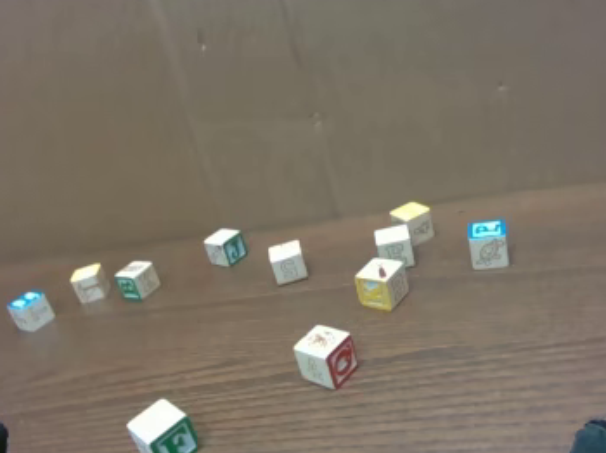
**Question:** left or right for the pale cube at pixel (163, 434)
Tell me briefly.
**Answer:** The lateral correction needed for the pale cube at pixel (163, 434) is to the left.

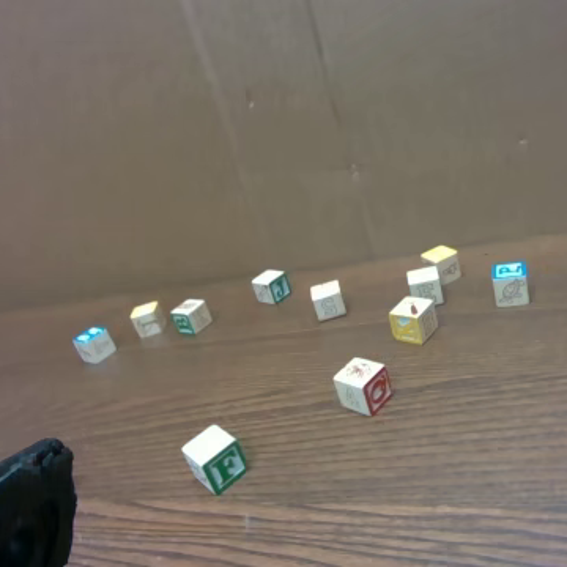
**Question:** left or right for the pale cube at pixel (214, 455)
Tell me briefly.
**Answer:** The lateral correction needed for the pale cube at pixel (214, 455) is to the left.

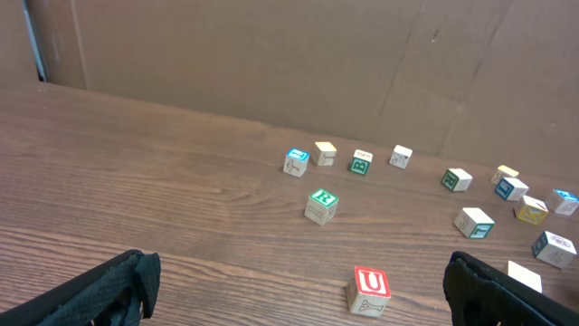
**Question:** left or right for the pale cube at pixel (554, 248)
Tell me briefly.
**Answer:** The lateral correction needed for the pale cube at pixel (554, 248) is to the right.

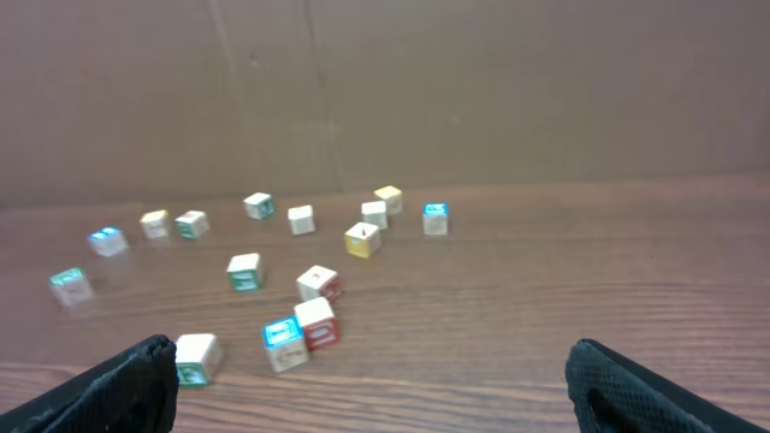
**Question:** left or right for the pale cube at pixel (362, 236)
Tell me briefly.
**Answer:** The lateral correction needed for the pale cube at pixel (362, 236) is to the left.

